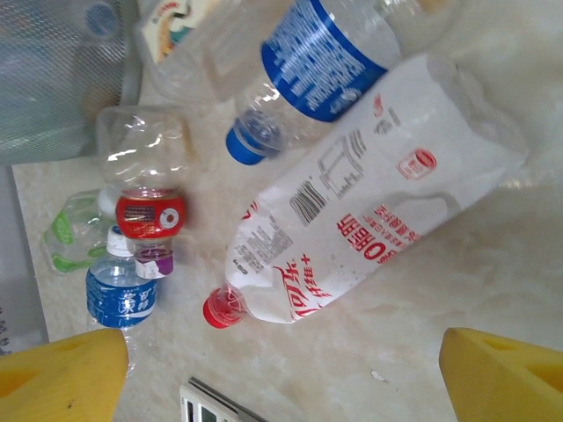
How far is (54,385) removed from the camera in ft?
0.214

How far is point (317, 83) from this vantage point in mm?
159

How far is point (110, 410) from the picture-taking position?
8.6 centimetres

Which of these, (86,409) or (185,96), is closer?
(86,409)

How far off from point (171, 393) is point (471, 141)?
15.45 inches

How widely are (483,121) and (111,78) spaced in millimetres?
295

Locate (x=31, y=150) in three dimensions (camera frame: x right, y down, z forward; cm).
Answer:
(-22.4, -5.7, 30.7)

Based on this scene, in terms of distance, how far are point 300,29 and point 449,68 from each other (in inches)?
2.54

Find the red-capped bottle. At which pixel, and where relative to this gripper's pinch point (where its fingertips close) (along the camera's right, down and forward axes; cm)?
(352, 236), offset (3.5, -2.4, 8.0)

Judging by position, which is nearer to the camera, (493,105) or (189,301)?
(493,105)

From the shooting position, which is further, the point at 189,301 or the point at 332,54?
the point at 189,301

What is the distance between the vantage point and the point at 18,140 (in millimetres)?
285

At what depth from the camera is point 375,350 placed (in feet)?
0.722

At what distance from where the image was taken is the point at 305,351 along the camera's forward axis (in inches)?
10.04

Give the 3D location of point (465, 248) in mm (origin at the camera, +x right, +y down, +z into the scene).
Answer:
(96, 18, 179)

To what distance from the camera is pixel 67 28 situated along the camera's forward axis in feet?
0.862

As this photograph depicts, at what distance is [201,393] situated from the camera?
32.9cm

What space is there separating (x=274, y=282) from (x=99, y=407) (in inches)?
6.15
